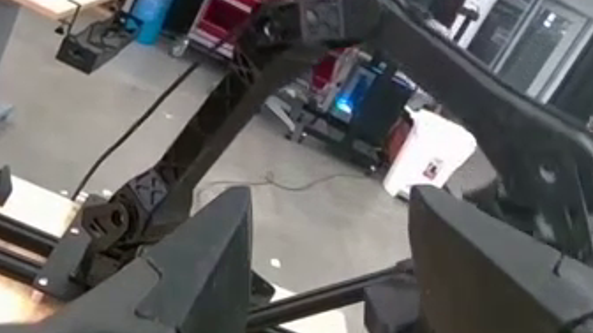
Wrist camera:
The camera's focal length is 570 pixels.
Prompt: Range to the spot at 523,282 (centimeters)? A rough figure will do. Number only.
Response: 7

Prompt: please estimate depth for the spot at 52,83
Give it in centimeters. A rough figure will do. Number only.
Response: 307

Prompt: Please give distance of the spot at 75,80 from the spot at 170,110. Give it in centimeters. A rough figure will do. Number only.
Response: 60

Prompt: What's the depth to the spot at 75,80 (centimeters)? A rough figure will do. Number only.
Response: 327

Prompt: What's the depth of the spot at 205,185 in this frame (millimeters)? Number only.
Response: 3036

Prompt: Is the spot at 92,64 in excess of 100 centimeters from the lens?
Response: Yes.

